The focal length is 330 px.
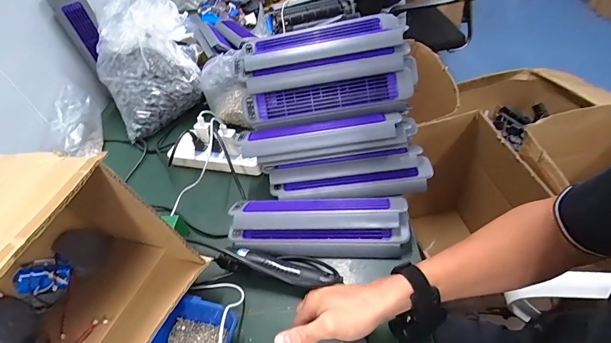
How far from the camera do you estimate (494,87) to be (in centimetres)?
173.9

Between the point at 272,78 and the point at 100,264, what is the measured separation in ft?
1.439

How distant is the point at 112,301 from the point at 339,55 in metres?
0.545

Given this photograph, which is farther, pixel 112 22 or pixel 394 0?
pixel 394 0

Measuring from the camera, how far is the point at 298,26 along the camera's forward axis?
44.58 inches

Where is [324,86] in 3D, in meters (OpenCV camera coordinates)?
(0.034, -0.152, 0.588)

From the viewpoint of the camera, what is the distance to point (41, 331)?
50.5 centimetres

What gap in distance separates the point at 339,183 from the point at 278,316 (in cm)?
25.8

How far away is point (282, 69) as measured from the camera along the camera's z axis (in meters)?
0.590

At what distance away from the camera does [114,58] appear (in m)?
0.879

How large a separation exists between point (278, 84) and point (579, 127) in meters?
1.066

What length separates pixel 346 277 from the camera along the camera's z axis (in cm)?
51.8

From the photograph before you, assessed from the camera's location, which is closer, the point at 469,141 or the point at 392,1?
the point at 469,141

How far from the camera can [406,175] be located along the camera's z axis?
23.99 inches

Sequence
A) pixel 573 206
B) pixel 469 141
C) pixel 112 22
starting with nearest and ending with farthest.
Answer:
pixel 573 206, pixel 112 22, pixel 469 141

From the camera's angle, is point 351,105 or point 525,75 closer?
point 351,105

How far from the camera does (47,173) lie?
398 millimetres

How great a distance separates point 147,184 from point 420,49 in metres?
1.178

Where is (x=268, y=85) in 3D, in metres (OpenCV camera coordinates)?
(-0.066, -0.155, 0.590)

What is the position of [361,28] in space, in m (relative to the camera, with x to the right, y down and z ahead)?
(0.107, -0.274, 0.633)

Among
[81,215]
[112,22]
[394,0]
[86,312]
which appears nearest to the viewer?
[86,312]

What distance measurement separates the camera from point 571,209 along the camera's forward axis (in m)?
0.371

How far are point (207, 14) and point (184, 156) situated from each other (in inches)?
28.40
